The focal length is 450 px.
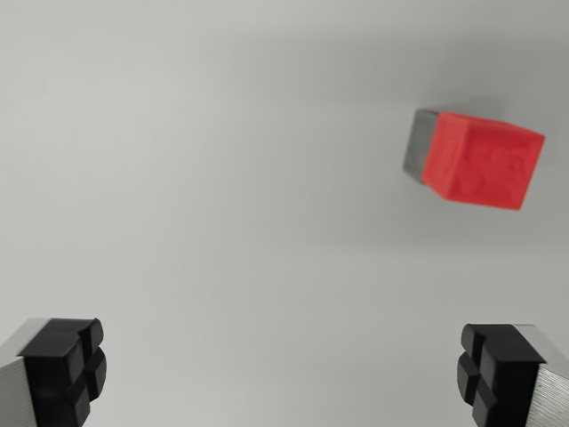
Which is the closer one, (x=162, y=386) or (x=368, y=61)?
(x=368, y=61)

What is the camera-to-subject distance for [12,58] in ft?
1.221

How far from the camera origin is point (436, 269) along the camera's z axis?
1.461ft

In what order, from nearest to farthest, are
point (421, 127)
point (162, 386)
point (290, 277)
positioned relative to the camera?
point (421, 127) < point (290, 277) < point (162, 386)

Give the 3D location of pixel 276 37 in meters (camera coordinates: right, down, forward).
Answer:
(-0.012, -0.147, 0.374)

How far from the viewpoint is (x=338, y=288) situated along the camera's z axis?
0.448m

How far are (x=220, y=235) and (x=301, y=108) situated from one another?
0.456ft

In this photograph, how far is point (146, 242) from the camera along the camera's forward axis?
426 mm

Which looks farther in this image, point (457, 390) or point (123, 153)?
point (457, 390)

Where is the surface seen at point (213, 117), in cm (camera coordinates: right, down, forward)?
(-6.8, -8.4, 39.2)

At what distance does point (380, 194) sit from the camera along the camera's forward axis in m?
0.419

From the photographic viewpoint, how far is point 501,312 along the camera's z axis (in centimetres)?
46.3

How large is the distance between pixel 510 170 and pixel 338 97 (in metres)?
0.154

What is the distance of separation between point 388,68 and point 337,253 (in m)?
0.174

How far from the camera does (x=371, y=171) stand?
412mm

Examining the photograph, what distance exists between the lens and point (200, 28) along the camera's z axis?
0.370 metres

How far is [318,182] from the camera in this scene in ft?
1.356

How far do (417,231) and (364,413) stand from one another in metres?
0.215

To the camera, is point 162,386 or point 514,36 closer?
point 514,36

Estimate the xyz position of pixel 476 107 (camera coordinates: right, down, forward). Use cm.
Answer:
(16.3, -9.4, 39.7)

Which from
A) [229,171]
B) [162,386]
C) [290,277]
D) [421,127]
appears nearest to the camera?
[421,127]

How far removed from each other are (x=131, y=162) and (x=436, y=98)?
274 millimetres

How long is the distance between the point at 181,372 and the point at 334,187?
251 millimetres
